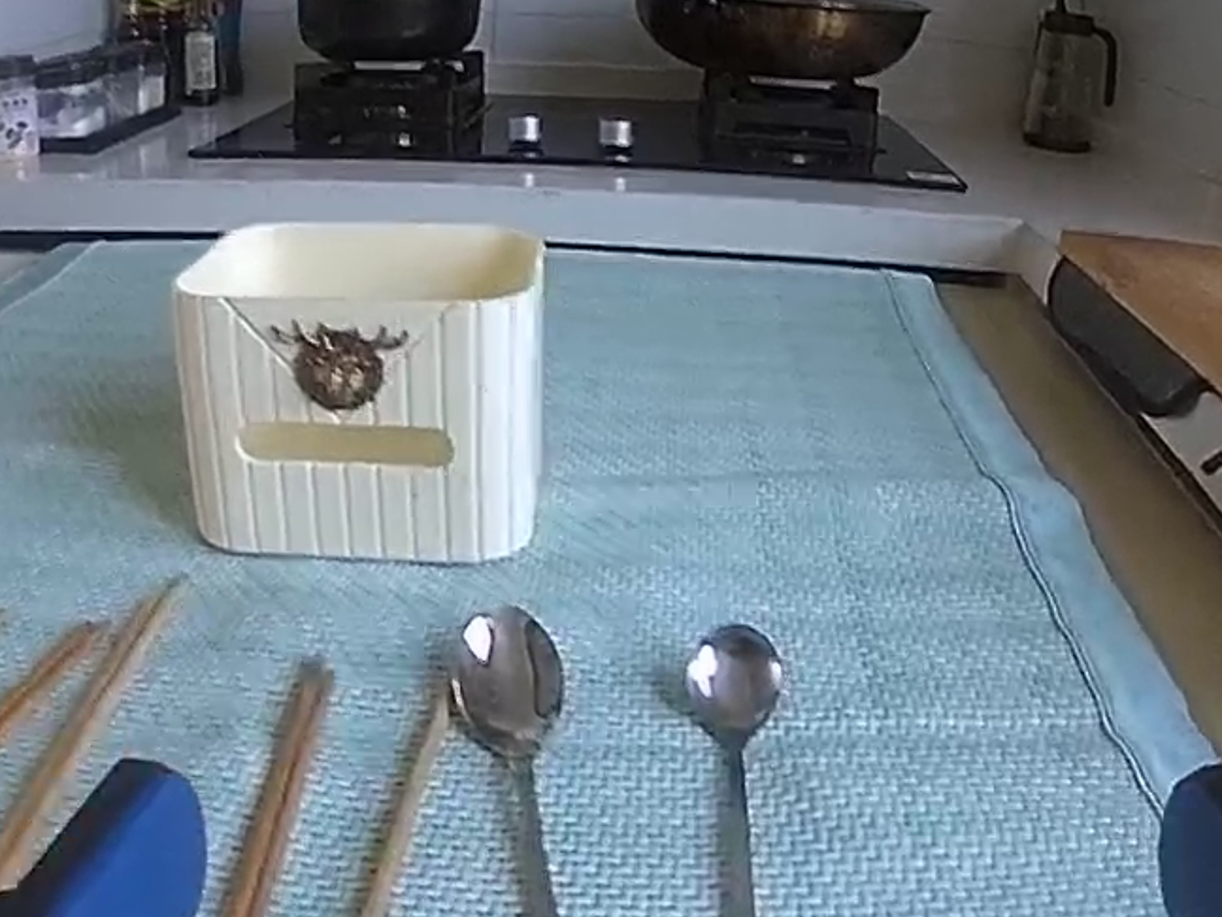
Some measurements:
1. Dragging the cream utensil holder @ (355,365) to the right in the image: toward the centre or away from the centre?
toward the centre
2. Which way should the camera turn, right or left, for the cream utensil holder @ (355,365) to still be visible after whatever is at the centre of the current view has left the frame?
left
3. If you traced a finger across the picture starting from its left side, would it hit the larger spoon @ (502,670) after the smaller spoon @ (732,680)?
no
